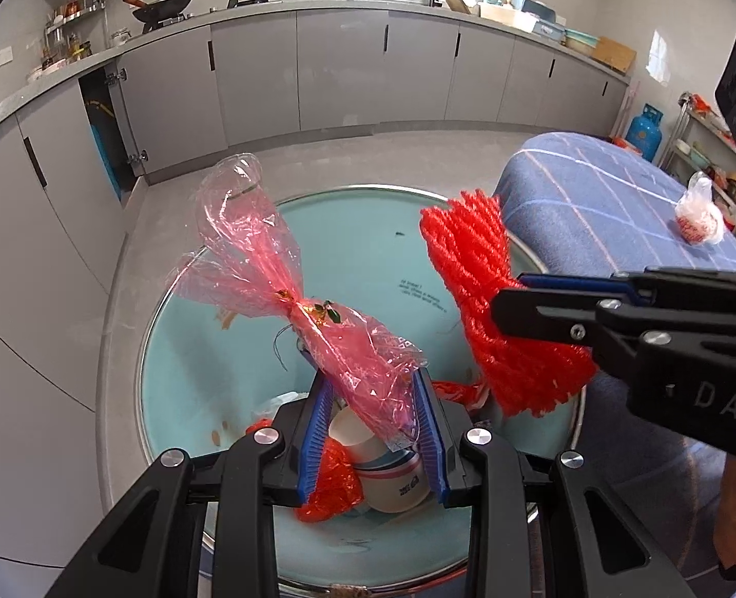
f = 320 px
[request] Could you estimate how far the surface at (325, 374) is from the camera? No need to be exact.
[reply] Approx. 4 inches
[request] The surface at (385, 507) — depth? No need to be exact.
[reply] Approx. 9 inches
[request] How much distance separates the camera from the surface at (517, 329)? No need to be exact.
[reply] Approx. 4 inches
